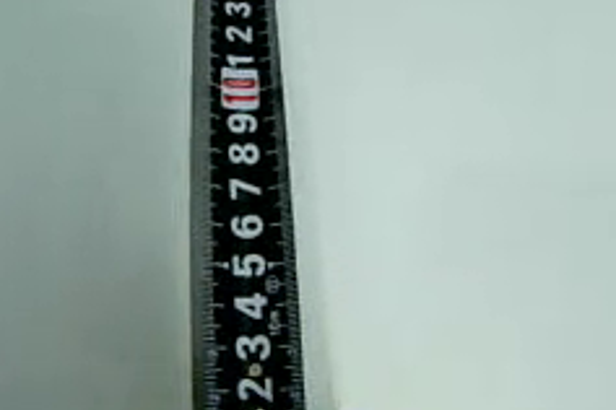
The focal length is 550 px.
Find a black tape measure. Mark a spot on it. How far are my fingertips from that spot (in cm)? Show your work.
Where the fingertips would meet: at (279, 404), depth ≈ 12.5 cm
Black tape measure: at (250, 395), depth ≈ 11.6 cm
Ahead = object depth − fingertip depth = 11.6 − 12.5 = -0.9 cm
Right of the fingertips ≈ -0.7 cm
Down from the fingertips ≈ -0.7 cm
Straight-line distance = √(ahead² + right² + down²) = √((-0.9)² + (-0.7)² + (-0.7)²) = 1.3 cm
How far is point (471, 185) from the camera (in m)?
0.148
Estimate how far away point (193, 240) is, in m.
0.142
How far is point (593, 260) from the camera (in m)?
0.138
